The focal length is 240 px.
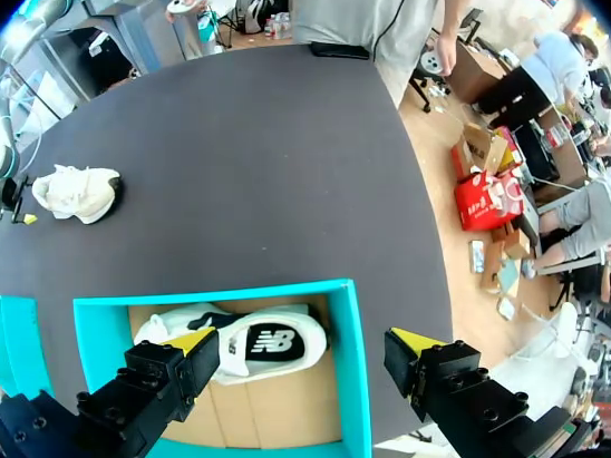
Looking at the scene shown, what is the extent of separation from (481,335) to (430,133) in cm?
145.2

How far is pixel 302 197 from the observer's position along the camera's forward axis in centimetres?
40.2

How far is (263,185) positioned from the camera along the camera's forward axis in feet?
1.32

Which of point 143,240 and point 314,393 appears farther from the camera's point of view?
point 143,240

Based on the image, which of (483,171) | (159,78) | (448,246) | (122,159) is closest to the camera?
(122,159)

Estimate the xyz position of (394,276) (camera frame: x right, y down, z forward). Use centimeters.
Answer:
(15.2, 8.1, 37.8)

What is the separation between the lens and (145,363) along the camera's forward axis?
5.8cm

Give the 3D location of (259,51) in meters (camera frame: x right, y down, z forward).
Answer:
(-0.126, -0.497, 0.512)

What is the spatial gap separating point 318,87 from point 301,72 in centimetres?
6.9

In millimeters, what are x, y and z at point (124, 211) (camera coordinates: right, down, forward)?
(-361, -42, 370)

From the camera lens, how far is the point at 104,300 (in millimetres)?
198

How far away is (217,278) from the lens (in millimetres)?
355

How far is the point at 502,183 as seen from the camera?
3.671ft

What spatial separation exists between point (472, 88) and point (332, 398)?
2.35 meters

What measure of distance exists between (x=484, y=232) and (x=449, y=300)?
4.339ft

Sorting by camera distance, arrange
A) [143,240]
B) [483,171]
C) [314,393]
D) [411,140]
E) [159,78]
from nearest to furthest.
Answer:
[314,393] → [143,240] → [159,78] → [483,171] → [411,140]

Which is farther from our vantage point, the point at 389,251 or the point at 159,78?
the point at 159,78

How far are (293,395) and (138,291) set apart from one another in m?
0.32

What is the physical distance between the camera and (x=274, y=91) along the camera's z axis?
0.47 metres

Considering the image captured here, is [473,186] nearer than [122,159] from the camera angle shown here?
No

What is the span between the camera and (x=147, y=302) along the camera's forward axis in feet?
0.68

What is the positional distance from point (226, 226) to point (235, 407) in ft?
1.01

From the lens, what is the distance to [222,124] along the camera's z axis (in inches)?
17.07
